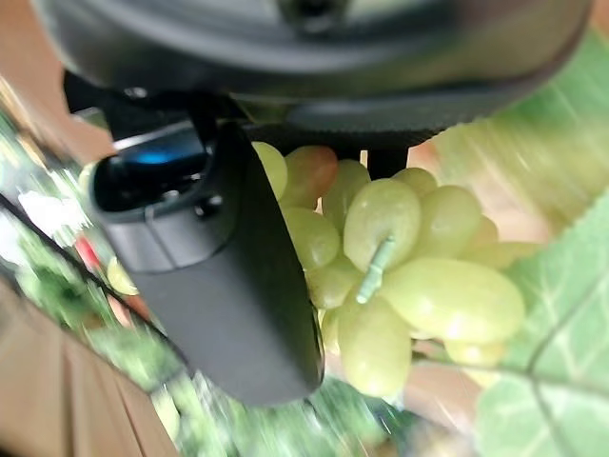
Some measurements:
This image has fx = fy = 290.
- distance camera to the point at x=533, y=231: 20.0 cm
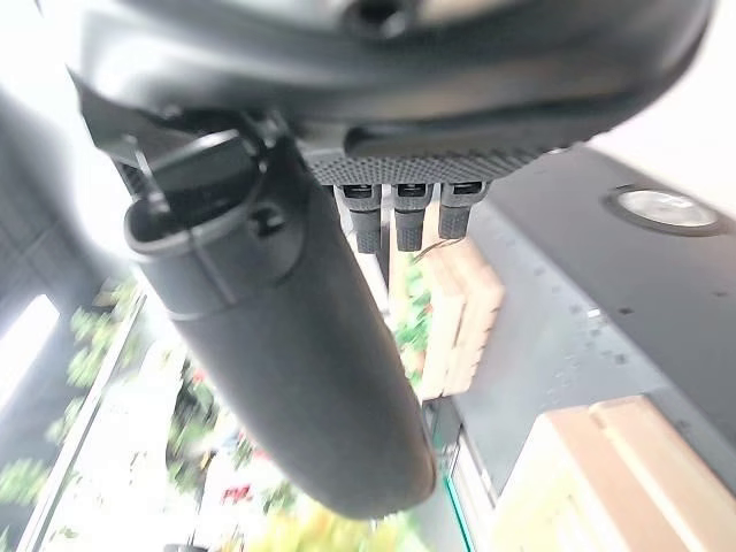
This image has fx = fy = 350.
- distance camera to the point at x=245, y=50: 4.4 cm
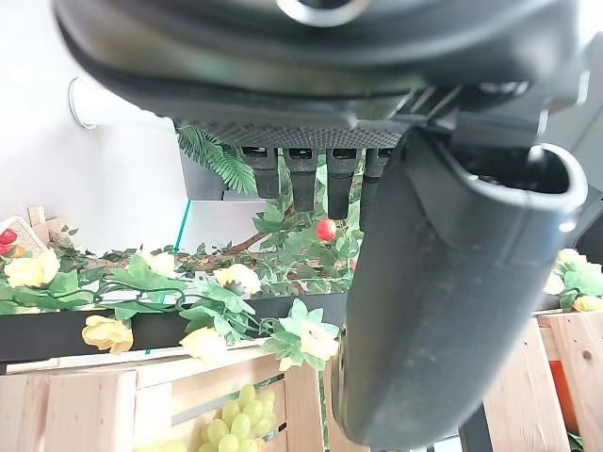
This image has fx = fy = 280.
- distance camera to the point at x=476, y=278: 6.0 cm
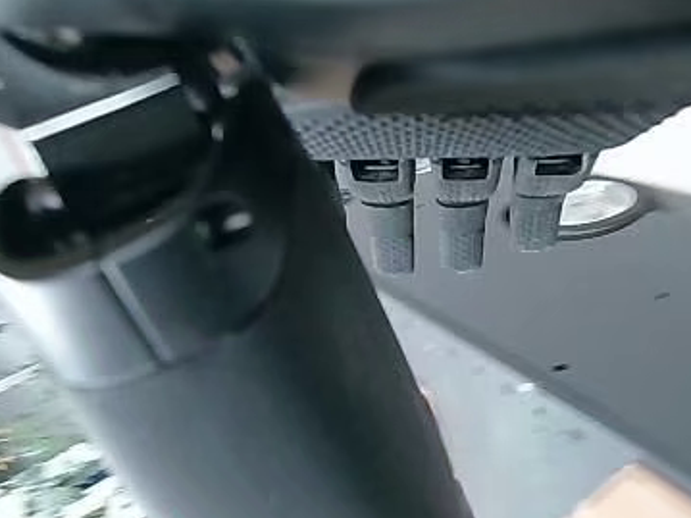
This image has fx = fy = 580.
- distance camera to the point at x=678, y=243: 62.3 cm
